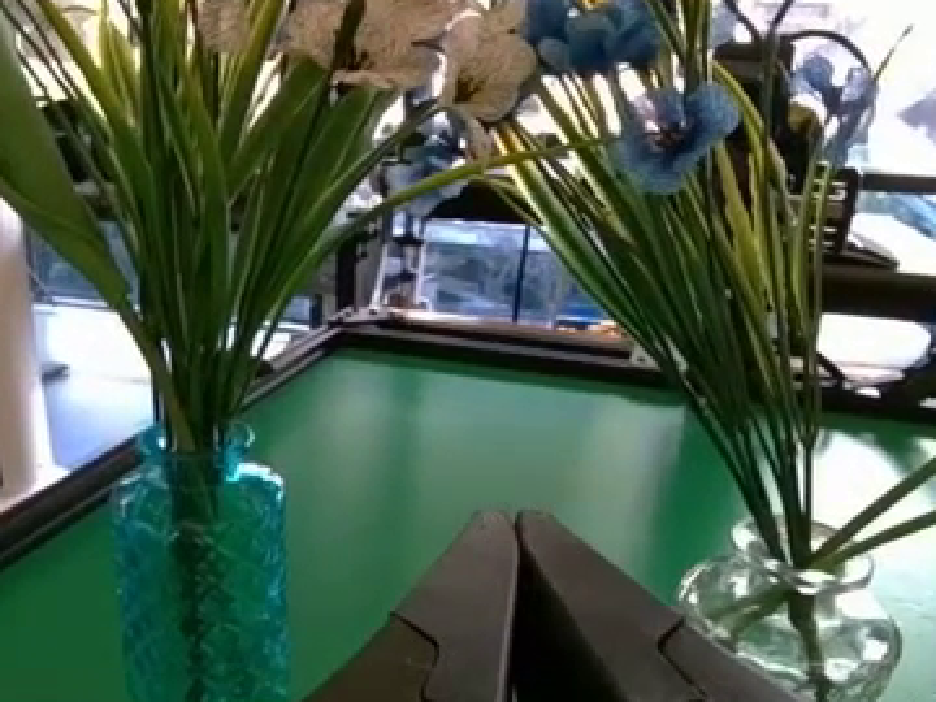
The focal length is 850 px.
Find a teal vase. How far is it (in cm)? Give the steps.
Position in the image: (198, 568)
Edges: (116, 573), (288, 570)
Apparent span = √((288 − 116)² + (573 − 570)²) = 172 px
Actual span ≈ 5.6 cm
Depth = focal length × actual span ÷ apparent span = 850 × 5.6 ÷ 172 = 27.7 cm
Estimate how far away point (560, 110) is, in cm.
25.4
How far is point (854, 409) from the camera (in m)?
0.754
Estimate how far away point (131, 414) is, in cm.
303.6
